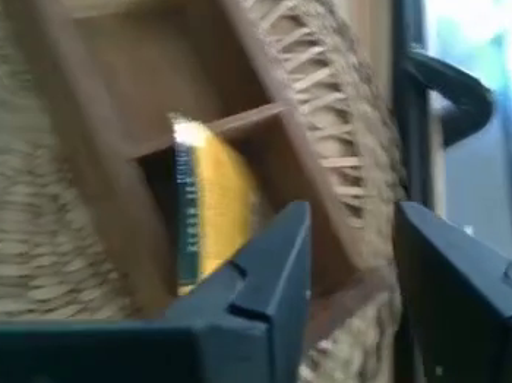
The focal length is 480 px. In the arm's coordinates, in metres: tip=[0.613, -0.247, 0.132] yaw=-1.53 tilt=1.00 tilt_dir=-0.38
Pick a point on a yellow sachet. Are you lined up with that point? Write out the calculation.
Yellow sachet: at (204, 218)
Spot straight below the gripper: (188, 304)
Offset right in the image ≈ -0.018 m, ignoring height (the point only appears right of the landing spot because of the viewpoint)
Offset up in the image ≈ 0.015 m
Image right, in the arm's axes = (cos(yaw), sin(yaw)) = (cos(-1.53), sin(-1.53)) = (0.041, -0.999)
Image up, in the arm's axes = (-sin(yaw), cos(yaw)) = (0.999, 0.041)
Move = offset right × image right + offset up × image up = -0.018 × (0.041, -0.999) + 0.015 × (0.999, 0.041) = (0.014, 0.019) m
Goal = tip + move = (0.613, -0.247) + (0.014, 0.019) = (0.627, -0.228) m
Length of the move = √(0.014² + 0.019²) = 0.024 m
Lined up (within 0.02 m)? 0.024 ≥ 0.02, so no
